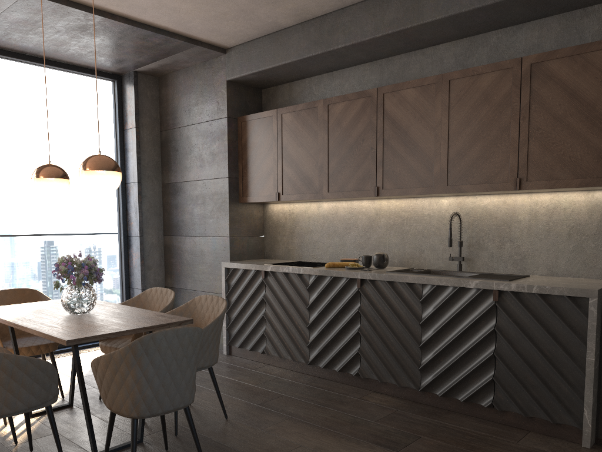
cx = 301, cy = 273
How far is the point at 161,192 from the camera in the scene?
6.06 metres

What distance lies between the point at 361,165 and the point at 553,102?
1512mm

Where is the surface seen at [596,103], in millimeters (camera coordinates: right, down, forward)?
(1789, -1027, 3144)

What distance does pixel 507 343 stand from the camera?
11.0ft

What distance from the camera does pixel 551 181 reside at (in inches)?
131

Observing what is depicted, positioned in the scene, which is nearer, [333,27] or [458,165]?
[458,165]

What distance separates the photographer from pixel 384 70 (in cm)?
451

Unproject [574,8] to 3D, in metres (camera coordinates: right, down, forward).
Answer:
(1.82, -1.77, 3.46)

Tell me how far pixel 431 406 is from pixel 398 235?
59.0 inches

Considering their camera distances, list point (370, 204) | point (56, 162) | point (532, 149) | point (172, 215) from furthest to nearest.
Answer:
1. point (172, 215)
2. point (56, 162)
3. point (370, 204)
4. point (532, 149)

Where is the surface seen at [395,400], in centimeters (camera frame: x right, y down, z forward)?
(72, 96, 394)

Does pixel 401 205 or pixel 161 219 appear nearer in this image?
pixel 401 205

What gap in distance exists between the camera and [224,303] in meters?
3.56

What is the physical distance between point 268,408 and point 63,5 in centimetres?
342

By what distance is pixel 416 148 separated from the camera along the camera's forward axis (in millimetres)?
3975

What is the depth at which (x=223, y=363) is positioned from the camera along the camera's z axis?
501cm

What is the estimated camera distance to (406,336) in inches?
154

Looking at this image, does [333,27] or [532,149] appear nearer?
[532,149]

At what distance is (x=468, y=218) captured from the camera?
410cm

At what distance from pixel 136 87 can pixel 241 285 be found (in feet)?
8.36

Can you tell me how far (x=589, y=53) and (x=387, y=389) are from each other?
2648 mm

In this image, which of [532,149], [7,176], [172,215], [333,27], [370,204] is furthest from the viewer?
[172,215]

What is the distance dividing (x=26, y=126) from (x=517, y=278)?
15.6 ft
